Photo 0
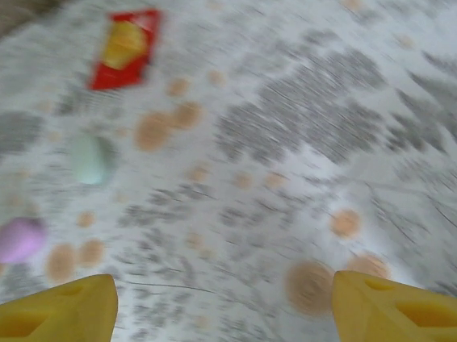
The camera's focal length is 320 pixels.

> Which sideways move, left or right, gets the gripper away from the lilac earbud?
right
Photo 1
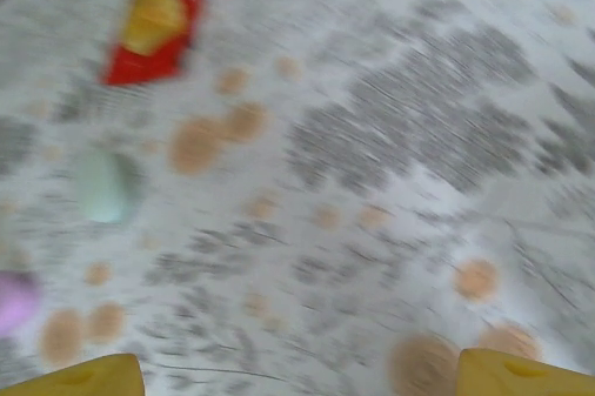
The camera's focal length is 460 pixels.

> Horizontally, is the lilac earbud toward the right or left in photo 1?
left
